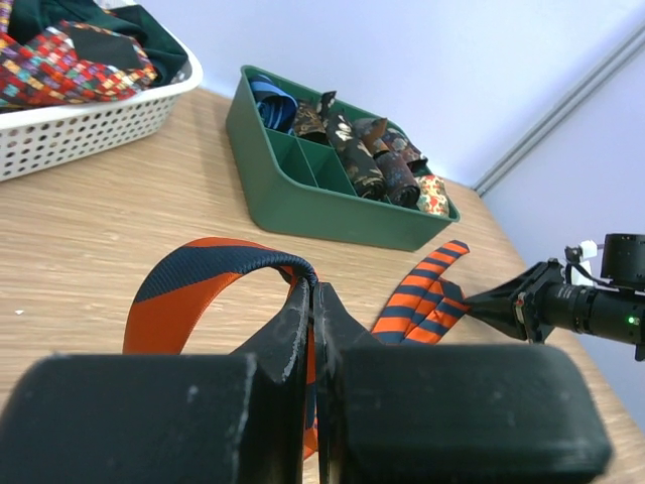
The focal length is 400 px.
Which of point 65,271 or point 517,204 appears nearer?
point 65,271

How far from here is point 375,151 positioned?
0.573 metres

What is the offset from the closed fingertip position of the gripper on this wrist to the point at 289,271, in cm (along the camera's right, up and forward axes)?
(-1.0, 0.7, 0.8)

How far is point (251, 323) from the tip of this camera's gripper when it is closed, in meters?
0.229

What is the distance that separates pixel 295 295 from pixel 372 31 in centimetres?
60.6

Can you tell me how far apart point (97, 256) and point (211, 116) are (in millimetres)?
299

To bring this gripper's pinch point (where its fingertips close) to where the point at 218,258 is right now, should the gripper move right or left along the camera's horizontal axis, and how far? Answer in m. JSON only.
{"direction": "left", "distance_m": 0.037}

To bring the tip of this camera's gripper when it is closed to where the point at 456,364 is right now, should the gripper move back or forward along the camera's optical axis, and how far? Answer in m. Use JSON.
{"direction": "back", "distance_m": 0.115}

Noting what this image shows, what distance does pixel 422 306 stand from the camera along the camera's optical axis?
0.516 meters

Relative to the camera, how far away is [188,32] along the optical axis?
554 millimetres

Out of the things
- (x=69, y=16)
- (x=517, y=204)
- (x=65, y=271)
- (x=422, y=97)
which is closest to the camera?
(x=65, y=271)

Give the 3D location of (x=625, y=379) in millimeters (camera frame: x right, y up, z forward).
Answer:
(519, -233, 673)

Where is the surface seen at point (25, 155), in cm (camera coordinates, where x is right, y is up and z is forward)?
(-23.4, 7.0, 30.8)

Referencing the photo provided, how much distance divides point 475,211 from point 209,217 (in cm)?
64.1

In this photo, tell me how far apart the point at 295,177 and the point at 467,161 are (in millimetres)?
570

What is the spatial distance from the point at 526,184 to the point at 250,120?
698 mm

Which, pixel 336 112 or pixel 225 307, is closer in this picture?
pixel 225 307

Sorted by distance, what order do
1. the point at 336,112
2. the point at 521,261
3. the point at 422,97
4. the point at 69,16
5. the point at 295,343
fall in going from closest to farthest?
the point at 295,343 < the point at 69,16 < the point at 336,112 < the point at 422,97 < the point at 521,261

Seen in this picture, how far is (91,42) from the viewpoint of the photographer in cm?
31.9

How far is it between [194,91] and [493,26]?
0.505 m

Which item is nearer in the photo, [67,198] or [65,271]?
[65,271]

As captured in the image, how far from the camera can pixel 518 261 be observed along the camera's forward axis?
2.667 feet

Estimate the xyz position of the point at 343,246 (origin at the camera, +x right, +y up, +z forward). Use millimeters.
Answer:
(26, -3, 517)

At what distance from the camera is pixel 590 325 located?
1.465ft

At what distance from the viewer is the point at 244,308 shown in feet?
1.213

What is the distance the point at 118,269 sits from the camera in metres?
0.328

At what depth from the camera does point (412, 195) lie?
54.0 centimetres
